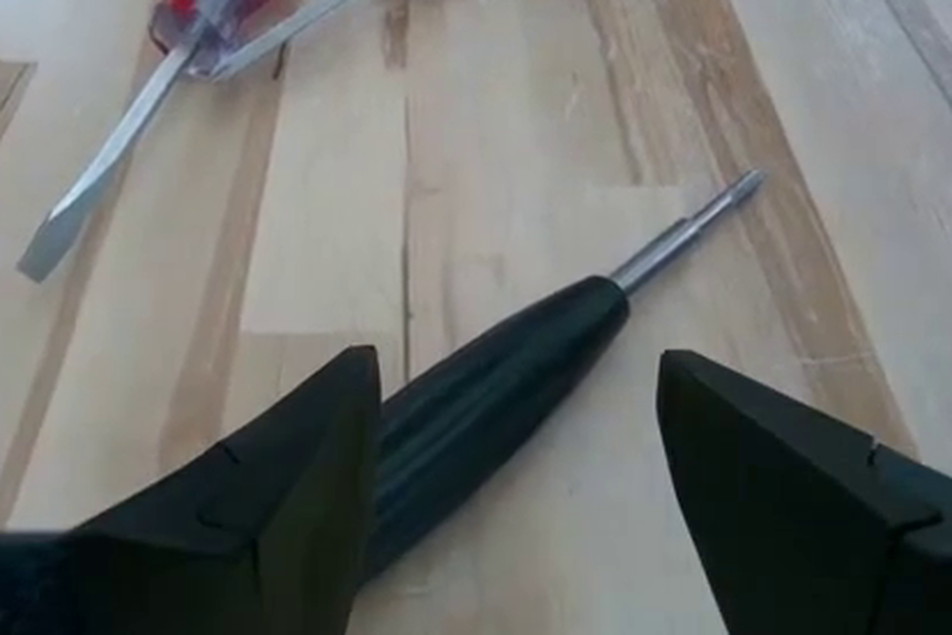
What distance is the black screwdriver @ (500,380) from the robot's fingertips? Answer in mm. 65 millimeters
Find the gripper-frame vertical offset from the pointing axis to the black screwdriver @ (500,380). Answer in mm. down by 32 millimeters
